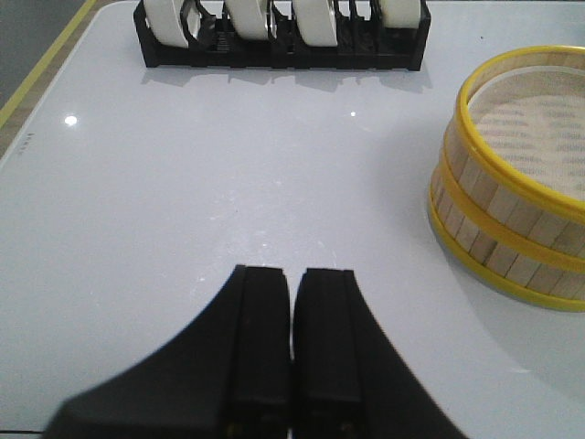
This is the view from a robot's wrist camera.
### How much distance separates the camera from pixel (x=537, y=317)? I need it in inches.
I'd say 15.3 inches.

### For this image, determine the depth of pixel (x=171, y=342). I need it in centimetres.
I'd estimate 8.1 centimetres.

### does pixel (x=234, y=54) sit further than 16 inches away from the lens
yep

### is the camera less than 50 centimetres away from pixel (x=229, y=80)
nope

